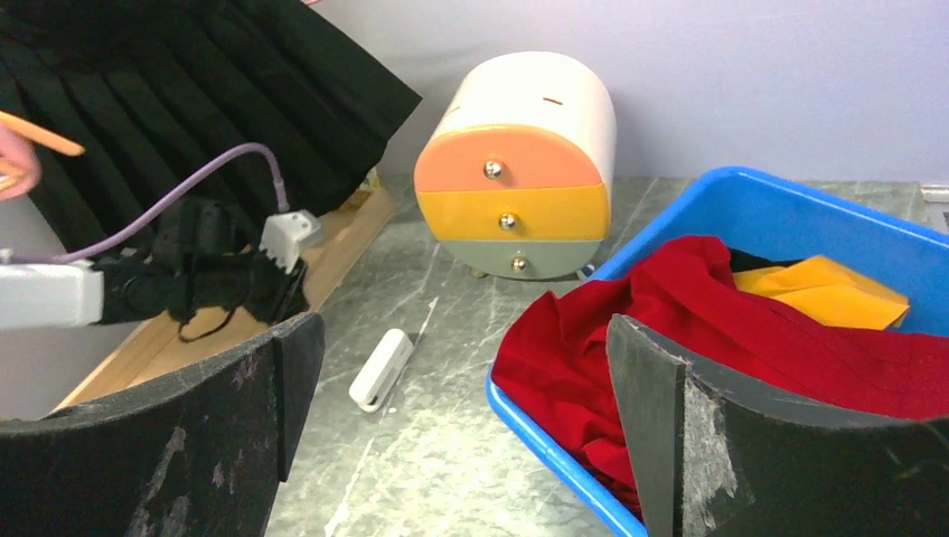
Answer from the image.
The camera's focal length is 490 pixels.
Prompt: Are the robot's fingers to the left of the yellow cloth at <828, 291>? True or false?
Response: True.

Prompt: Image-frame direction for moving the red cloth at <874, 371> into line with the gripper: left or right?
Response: left

